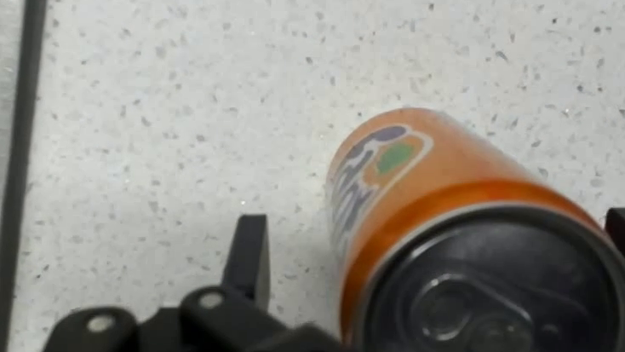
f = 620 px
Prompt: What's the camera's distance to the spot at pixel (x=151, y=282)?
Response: 22.3cm

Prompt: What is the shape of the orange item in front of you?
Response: A cylinder

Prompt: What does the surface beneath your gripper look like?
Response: It is a pale, off-white surface with small grey and brown speckles.

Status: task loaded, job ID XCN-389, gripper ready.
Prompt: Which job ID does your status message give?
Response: The job ID is XCN-389.

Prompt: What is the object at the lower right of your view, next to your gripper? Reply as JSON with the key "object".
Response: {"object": "drink can"}

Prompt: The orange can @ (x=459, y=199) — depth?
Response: 11.7cm

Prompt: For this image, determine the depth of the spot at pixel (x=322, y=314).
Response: 22.7cm

